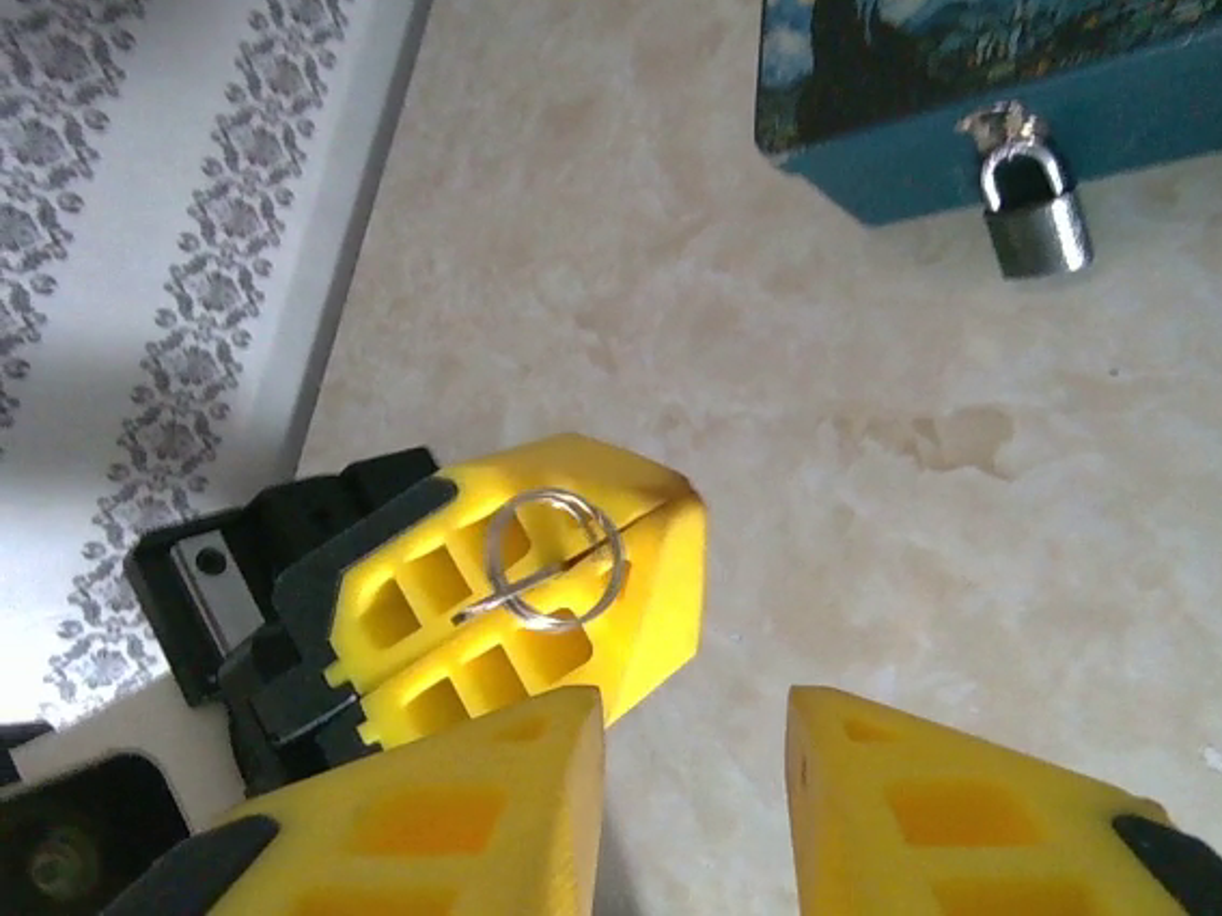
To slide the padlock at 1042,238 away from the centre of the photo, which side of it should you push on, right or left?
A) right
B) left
B
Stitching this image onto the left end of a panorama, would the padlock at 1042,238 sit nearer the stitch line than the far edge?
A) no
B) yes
B
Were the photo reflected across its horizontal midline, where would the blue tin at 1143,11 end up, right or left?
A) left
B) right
B
